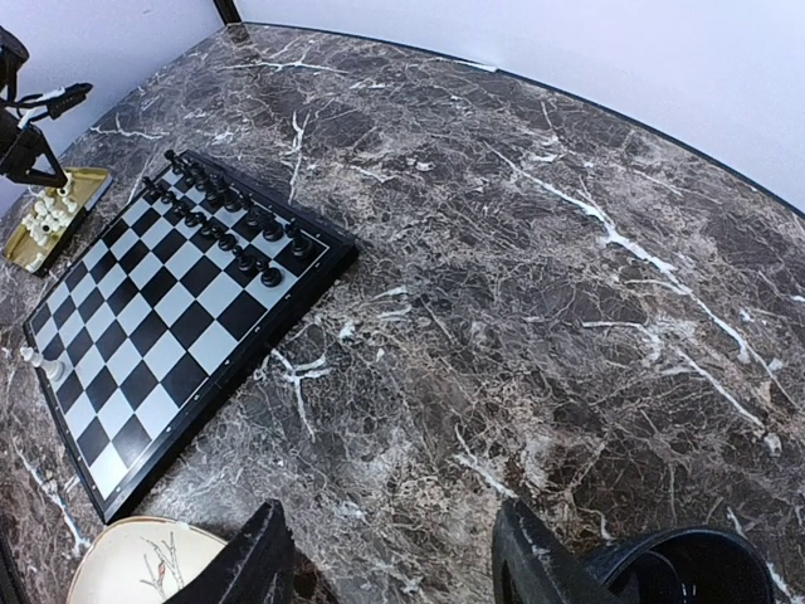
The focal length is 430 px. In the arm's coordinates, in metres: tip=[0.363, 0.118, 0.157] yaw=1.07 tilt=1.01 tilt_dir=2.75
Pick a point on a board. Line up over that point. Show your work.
Board: at (155, 321)
Spot straight below the gripper: (439, 533)
Offset right in the image ≈ -0.220 m
Offset up in the image ≈ 0.150 m
Image right, in the arm's axes = (cos(yaw), sin(yaw)) = (cos(1.07), sin(1.07)) = (0.480, 0.877)
Image up, in the arm's axes = (-sin(yaw), cos(yaw)) = (-0.877, 0.480)
Move = offset right × image right + offset up × image up = -0.220 × (0.480, 0.877) + 0.150 × (-0.877, 0.480) = (-0.237, -0.121) m
New position = tip + move = (0.363, 0.118) + (-0.237, -0.121) = (0.126, -0.003) m
Length of the move = √((-0.237)² + (-0.121)²) = 0.266 m
Lined up already (within 0.02 m)? 0.266 ≥ 0.02, so no
